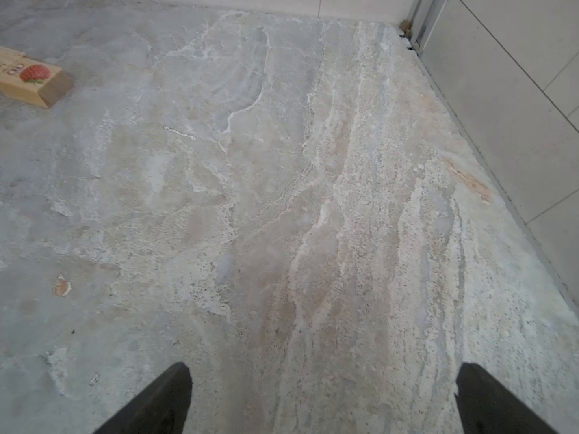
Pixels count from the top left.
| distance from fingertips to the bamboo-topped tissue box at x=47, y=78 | 28.4 centimeters |
